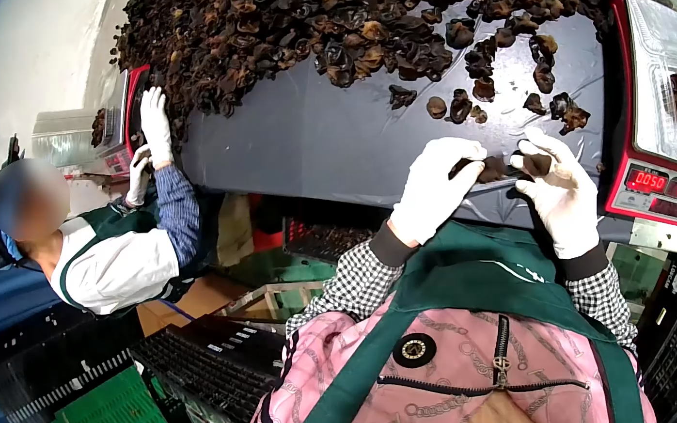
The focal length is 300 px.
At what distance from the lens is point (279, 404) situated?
0.629 feet

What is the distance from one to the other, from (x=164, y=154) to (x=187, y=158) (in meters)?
0.062

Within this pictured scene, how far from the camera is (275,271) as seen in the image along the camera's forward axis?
163.8 centimetres

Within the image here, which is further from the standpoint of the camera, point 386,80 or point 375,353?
point 386,80

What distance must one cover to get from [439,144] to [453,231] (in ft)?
0.453

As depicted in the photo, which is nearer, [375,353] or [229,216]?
[375,353]

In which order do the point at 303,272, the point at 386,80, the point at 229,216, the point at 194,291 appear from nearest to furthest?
the point at 386,80 < the point at 229,216 < the point at 303,272 < the point at 194,291

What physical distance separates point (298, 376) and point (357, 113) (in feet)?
1.223

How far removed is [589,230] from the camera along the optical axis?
0.255 m

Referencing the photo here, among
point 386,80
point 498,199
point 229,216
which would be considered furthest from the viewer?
point 229,216

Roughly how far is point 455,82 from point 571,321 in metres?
0.340

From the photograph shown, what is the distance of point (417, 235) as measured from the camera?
1.149ft

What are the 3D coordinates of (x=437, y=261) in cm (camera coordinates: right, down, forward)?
(14.0, 7.1, 40.2)

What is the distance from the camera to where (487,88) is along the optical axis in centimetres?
34.7

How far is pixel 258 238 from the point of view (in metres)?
1.150

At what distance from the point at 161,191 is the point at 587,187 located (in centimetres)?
77.0

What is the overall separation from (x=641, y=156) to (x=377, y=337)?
1.192ft

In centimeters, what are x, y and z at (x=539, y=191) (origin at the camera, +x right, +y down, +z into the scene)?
(25.2, -2.8, 31.5)

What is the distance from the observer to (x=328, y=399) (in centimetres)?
19.0

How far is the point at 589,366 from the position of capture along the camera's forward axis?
15.4 centimetres

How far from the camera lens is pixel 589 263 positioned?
0.264 metres

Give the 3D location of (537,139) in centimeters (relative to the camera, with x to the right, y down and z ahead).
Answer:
(24.2, -9.3, 30.2)
